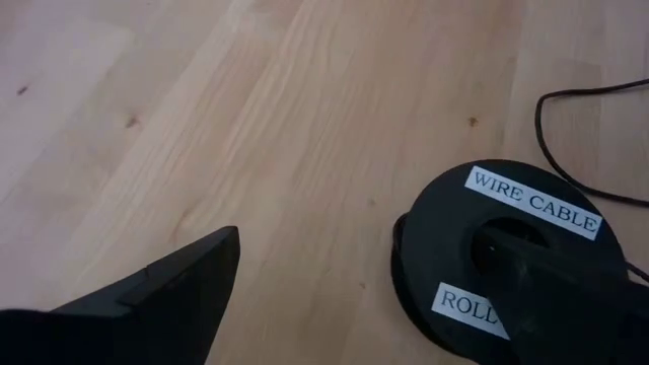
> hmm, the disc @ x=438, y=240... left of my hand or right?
From what I can see, right.
